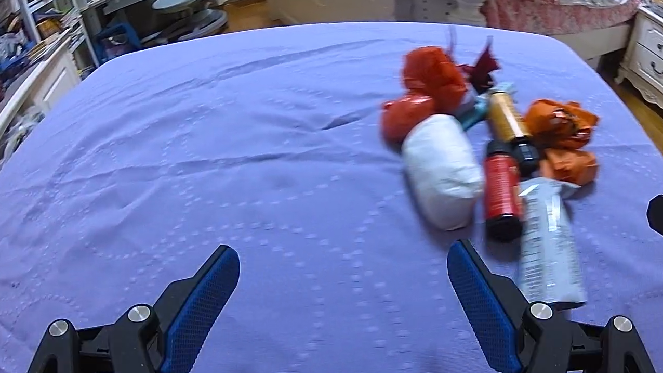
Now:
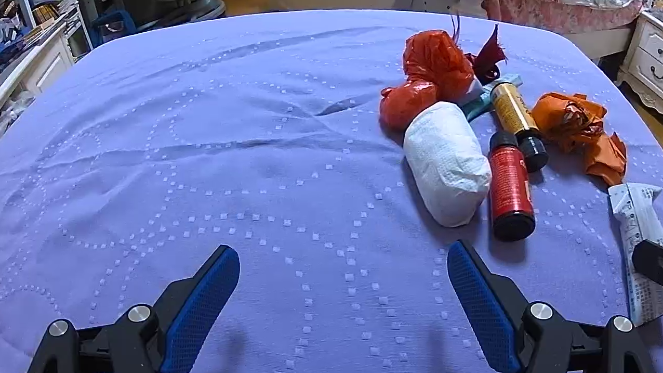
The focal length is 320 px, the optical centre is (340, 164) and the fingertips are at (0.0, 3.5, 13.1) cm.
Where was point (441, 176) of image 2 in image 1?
[436, 185]
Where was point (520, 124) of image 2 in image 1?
[512, 131]
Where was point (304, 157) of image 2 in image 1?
[311, 169]
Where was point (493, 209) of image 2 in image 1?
[487, 213]
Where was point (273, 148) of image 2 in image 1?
[282, 161]
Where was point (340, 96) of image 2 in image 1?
[342, 110]
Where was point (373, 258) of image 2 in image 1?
[377, 260]
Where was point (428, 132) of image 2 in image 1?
[424, 145]
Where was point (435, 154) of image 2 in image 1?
[430, 164]
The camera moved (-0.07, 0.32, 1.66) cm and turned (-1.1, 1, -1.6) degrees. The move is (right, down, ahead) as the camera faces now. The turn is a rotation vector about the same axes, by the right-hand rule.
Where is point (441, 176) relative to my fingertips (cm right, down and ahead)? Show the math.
Same point in image 1: (436, 185)
Lens distortion: small
Without the rotation = (436, 185) rotated by (1.1, -1, 1.6) degrees = (429, 181)
Shift in x = 429 - 441 = -12 px
Pixels from centre = 429 - 340 = 89 px
Depth = (focal length * move right - pixels from centre * move ahead) / shift = (320 * (-0.07) - 89 * 1.66) / (-12) = (-22.4 - 147.74) / (-12) = -170.14 / (-12) = 14.2 cm
Right of the camera ~ 4.7 cm
Down from the camera ~ 0.6 cm
From the fingertips = (right, down, depth) - fingertips = (4.7, 0.6, 14.2) - (0.0, 3.5, 13.1) = (4.7, -2.9, 1.1) cm
Between the fingers? no
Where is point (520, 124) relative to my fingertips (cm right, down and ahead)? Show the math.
Same point in image 1: (512, 131)
Lens distortion: too large to triangulate
Depth ~ 18.7 cm
Right of the camera ~ 12.0 cm
Down from the camera ~ -2.7 cm
From the fingertips = (right, down, depth) - fingertips = (12.0, -2.7, 18.7) - (0.0, 3.5, 13.1) = (12.0, -6.2, 5.6) cm
Between the fingers? no
